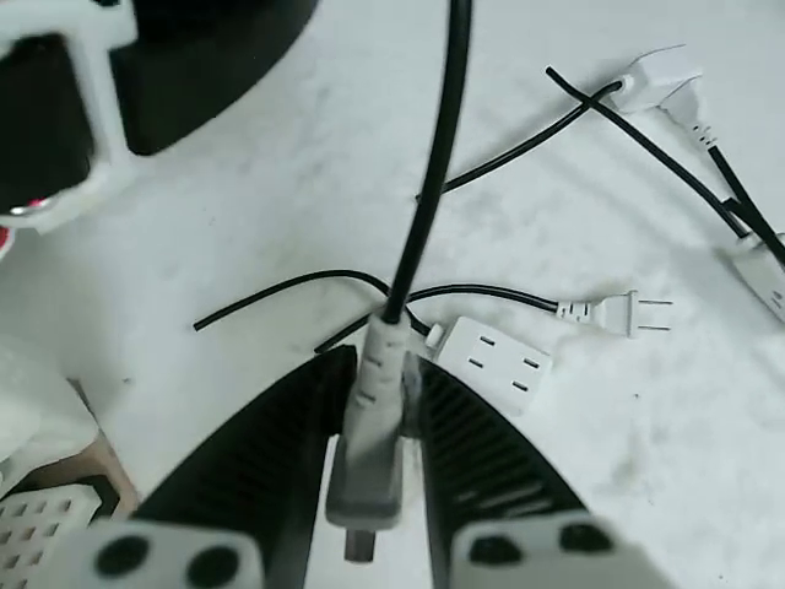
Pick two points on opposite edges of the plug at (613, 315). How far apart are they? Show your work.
Real span ≈ 1.9 cm
Edge pixels: (610, 331), (619, 295)
Span in pixels = sqrt((619 - 610)^2 + (331 - 295)^2) = 37 px
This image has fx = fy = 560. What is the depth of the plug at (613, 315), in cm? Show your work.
Distance = focal length * real span / span in pixels = 560 * 1.9 / 37 = 28.8 cm
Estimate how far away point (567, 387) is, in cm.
26.7
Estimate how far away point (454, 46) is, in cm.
9.9
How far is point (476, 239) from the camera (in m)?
0.300
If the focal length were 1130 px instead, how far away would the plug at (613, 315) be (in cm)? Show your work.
Distance = focal length * real span / span in pixels = 1130 * 1.9 / 37 = 58.0 cm
